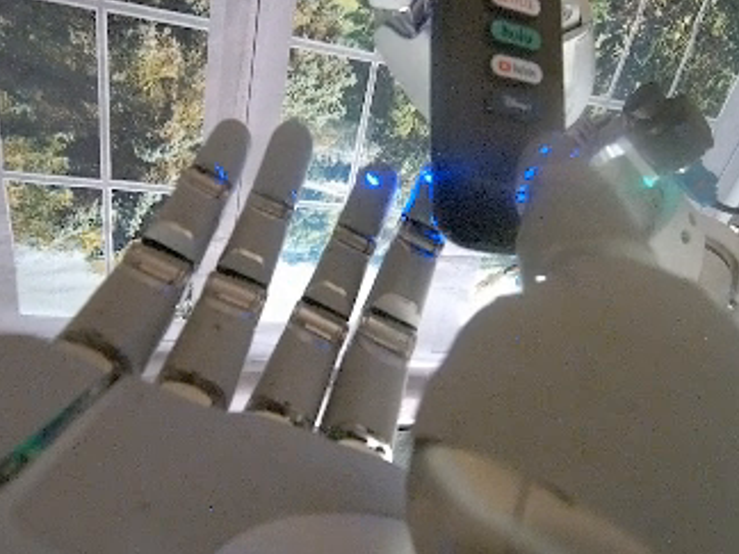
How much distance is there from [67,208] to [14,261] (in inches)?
4.08

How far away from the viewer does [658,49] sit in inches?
32.62

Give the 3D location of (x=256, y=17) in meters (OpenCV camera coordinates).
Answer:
(-0.138, -0.289, 0.613)

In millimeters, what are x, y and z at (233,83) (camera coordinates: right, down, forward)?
(-175, -228, 642)

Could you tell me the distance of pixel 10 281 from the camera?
0.67 metres

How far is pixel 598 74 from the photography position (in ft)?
2.69

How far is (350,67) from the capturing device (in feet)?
2.24

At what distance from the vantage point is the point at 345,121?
71.6 centimetres

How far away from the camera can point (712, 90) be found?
89.8cm

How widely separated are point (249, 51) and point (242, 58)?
0.01 m

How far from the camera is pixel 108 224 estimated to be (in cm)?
67.6

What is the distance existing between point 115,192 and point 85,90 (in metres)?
0.12

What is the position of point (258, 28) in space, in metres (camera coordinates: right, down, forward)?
(-0.137, -0.280, 0.620)

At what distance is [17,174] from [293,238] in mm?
369

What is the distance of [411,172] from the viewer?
31.05 inches

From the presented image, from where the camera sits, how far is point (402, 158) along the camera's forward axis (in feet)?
2.54

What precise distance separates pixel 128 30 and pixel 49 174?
0.644ft
